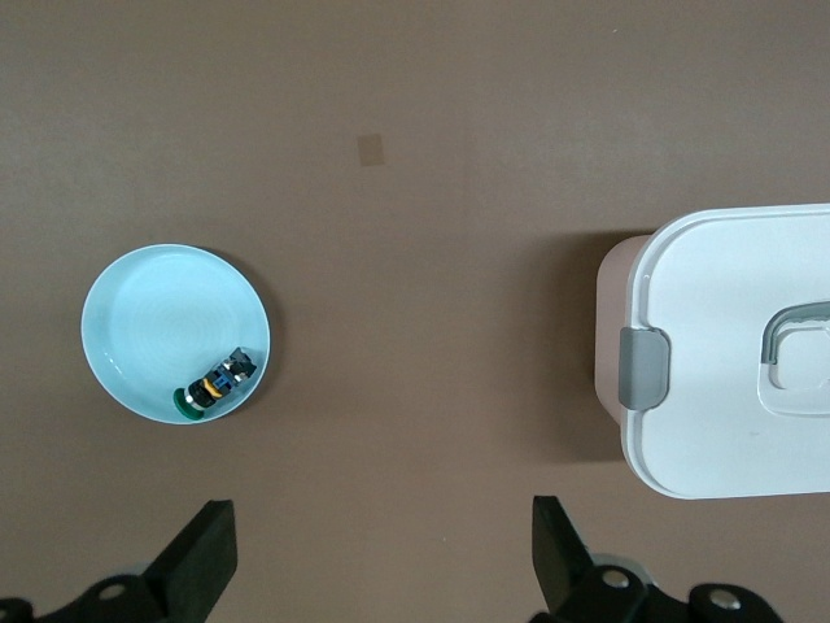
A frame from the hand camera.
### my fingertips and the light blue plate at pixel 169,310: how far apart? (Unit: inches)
17.0

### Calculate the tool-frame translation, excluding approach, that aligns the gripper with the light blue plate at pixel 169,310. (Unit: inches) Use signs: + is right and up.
-9.7, 1.5

